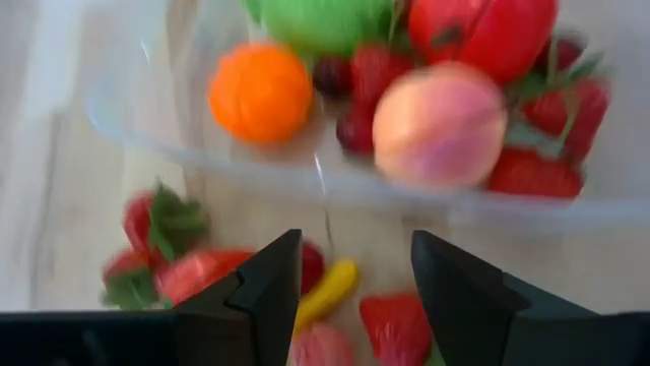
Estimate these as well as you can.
Say the move that gets the fingers lined up with the produce near [260, 90]. Use m. Reply in plain English.
Shift it 0.041m left and 0.045m up.
Say the move that gets the fingers lined up with the red strawberry near [526, 174]. Use m. Reply in plain English.
Shift it 0.071m right and 0.014m up.
Checking: how far is the produce near [260, 90] from my camera right now? Use m. Reply in plain English.
The camera is 0.152m from the produce near [260, 90].
What's the along-axis gap between the gripper tips and the red strawberry near [526, 174]? Use m. Reply in plain English.
Approx. 0.030m.
